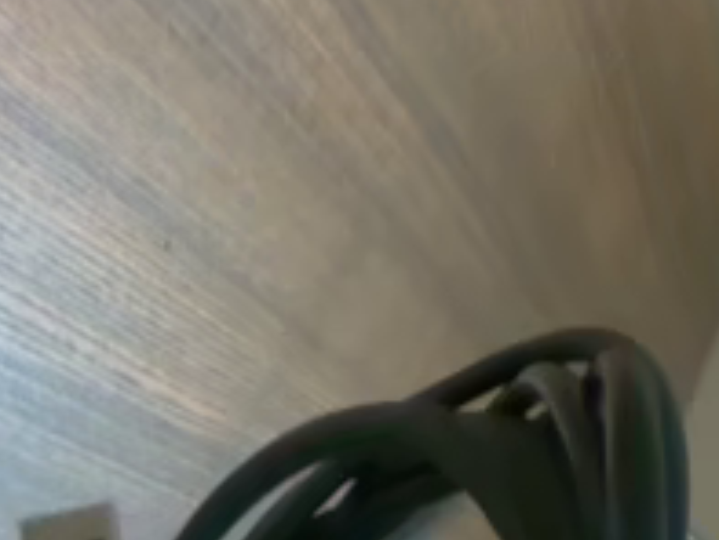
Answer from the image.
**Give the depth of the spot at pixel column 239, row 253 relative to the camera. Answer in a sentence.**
The camera sees the spot at pixel column 239, row 253 at a depth of 435 millimetres.

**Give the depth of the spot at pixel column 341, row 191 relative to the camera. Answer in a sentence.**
The camera sees the spot at pixel column 341, row 191 at a depth of 472 millimetres.

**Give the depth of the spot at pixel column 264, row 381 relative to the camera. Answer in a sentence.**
The camera sees the spot at pixel column 264, row 381 at a depth of 470 millimetres.

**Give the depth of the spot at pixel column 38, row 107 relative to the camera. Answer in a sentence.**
The camera sees the spot at pixel column 38, row 107 at a depth of 347 millimetres.

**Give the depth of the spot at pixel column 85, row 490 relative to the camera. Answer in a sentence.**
The camera sees the spot at pixel column 85, row 490 at a depth of 409 millimetres.

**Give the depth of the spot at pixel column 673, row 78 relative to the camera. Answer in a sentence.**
The camera sees the spot at pixel column 673, row 78 at a depth of 727 millimetres.

